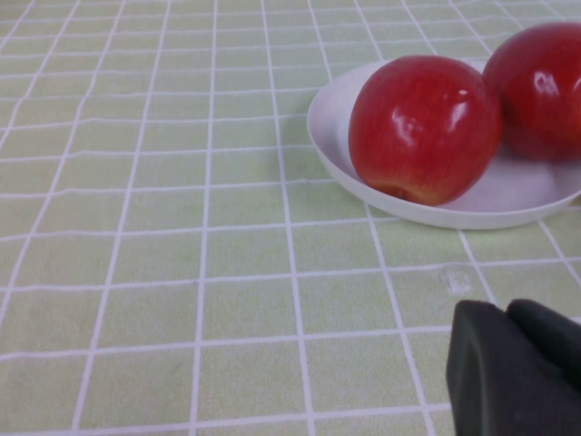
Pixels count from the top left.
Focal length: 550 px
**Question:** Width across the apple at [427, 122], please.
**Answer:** approximately 80 millimeters

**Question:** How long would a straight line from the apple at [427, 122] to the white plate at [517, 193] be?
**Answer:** approximately 94 millimeters

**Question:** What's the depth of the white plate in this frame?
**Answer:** approximately 331 millimeters

